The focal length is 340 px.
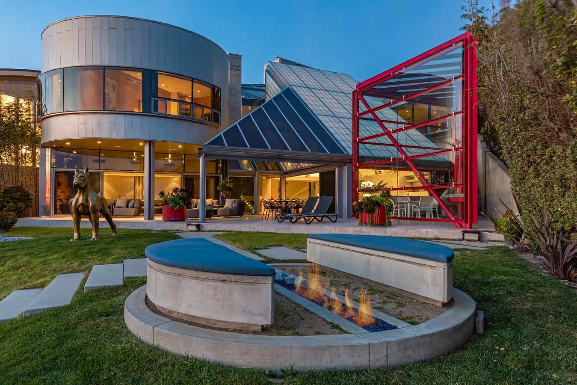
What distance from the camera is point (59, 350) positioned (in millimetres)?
2734

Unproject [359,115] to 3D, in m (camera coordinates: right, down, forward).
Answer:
(3.03, -3.27, 14.61)

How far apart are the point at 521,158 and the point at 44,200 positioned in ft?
59.4

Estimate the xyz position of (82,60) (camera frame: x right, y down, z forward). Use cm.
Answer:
(-835, -533, 1397)

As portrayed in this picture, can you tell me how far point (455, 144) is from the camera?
34.3 ft

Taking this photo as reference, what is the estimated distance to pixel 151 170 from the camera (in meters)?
14.6

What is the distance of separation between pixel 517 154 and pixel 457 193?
5.41 m

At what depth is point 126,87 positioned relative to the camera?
1423 cm

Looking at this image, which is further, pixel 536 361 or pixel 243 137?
pixel 243 137

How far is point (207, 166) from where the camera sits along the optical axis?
18469 millimetres

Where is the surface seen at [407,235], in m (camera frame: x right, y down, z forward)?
(3.22, 1.16, 9.34)

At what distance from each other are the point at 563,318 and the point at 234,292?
325cm

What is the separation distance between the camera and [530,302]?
12.7 feet

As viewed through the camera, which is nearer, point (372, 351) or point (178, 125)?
point (372, 351)

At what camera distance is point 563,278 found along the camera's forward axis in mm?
4859

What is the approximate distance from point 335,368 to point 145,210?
44.5 feet

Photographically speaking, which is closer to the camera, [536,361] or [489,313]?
[536,361]

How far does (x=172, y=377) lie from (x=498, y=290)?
155 inches

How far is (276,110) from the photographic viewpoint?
16281 millimetres

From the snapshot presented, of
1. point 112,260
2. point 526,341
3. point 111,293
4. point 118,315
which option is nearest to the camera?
point 526,341

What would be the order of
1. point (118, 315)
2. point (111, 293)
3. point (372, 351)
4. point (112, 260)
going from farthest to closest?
1. point (112, 260)
2. point (111, 293)
3. point (118, 315)
4. point (372, 351)

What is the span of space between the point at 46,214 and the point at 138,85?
294 inches

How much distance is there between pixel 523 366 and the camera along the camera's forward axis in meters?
2.47
